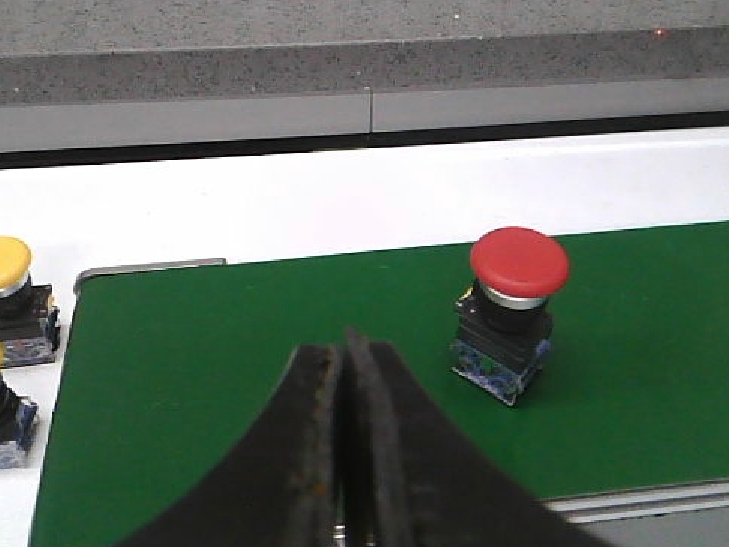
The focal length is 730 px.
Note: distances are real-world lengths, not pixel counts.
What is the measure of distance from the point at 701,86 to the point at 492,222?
0.729ft

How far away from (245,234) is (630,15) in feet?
1.076

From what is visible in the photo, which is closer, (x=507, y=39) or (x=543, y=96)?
(x=507, y=39)

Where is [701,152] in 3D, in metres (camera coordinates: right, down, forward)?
(0.264, -0.096, 0.586)

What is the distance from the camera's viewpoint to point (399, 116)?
57.8 centimetres

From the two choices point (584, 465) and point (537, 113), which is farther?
point (537, 113)

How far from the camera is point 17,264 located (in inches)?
15.12

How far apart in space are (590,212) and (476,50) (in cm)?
14.3

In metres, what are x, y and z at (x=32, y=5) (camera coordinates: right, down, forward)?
(-0.253, -0.204, 0.543)

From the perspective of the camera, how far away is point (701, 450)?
1.060 ft

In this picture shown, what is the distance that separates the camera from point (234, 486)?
0.246 feet

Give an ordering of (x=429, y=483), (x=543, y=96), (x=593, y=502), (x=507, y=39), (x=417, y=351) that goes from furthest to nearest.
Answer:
1. (x=543, y=96)
2. (x=507, y=39)
3. (x=417, y=351)
4. (x=593, y=502)
5. (x=429, y=483)

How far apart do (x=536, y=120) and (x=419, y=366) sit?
1.044ft

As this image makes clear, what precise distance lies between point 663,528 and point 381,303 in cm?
16.1

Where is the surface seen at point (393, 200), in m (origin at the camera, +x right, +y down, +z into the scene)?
(0.022, -0.054, 0.540)

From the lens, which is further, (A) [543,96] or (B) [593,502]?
(A) [543,96]

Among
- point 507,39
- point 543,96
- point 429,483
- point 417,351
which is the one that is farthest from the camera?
point 543,96

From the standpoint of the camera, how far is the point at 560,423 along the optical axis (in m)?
0.331

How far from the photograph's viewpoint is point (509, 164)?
22.49 inches

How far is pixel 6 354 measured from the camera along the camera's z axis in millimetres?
419

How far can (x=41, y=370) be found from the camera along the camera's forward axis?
1.405 feet

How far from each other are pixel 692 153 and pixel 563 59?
5.24 inches

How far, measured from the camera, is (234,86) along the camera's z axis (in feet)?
1.736
